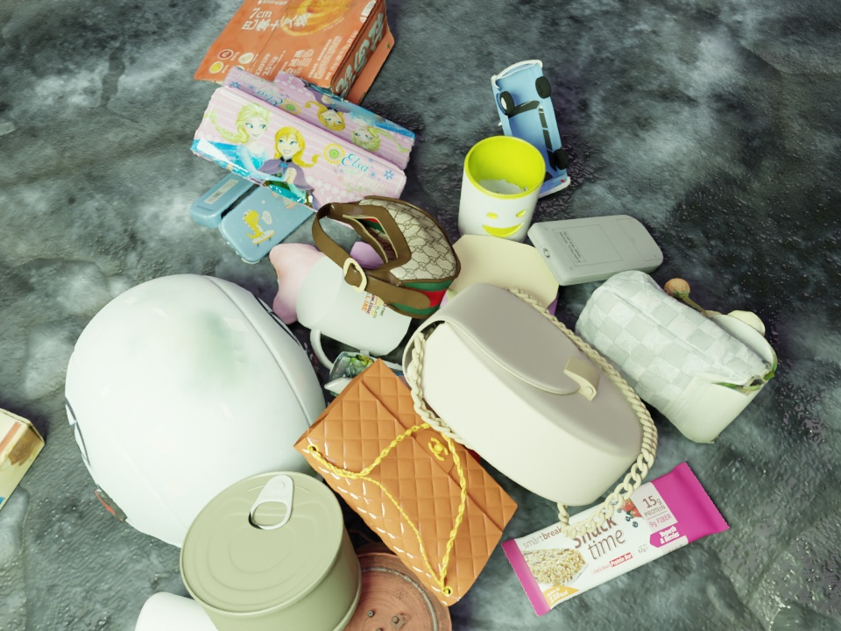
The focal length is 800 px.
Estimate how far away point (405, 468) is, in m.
0.619
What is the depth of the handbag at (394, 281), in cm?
77.6
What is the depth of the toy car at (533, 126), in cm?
90.0
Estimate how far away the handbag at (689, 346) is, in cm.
77.4
